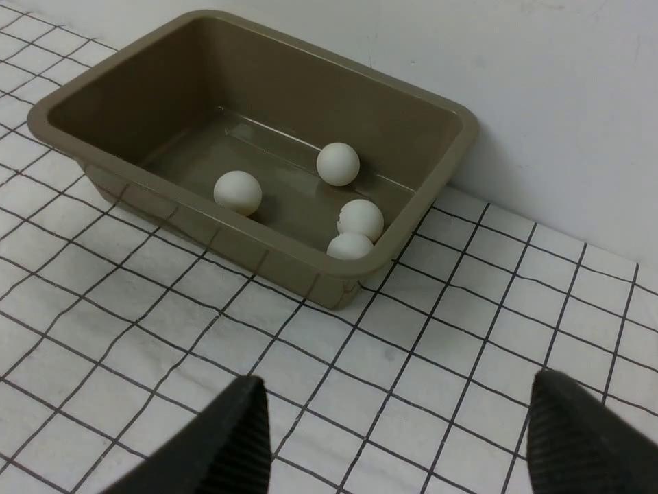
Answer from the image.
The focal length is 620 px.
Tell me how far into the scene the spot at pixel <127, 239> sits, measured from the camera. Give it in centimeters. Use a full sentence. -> The range from the camera to the spot at pixel <127, 239> is 53.2 cm.
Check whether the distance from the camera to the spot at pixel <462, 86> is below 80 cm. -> Yes
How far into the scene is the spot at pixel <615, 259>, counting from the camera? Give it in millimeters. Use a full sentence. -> The camera is separated from the spot at pixel <615, 259> by 547 mm.
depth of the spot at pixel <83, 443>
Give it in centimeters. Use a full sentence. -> Relative to the camera, the spot at pixel <83, 443> sits at a depth of 41.2 cm.
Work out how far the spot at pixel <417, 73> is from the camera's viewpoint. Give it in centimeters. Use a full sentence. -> Seen from the camera, the spot at pixel <417, 73> lies at a depth of 54.5 cm.
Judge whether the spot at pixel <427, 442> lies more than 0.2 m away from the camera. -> Yes
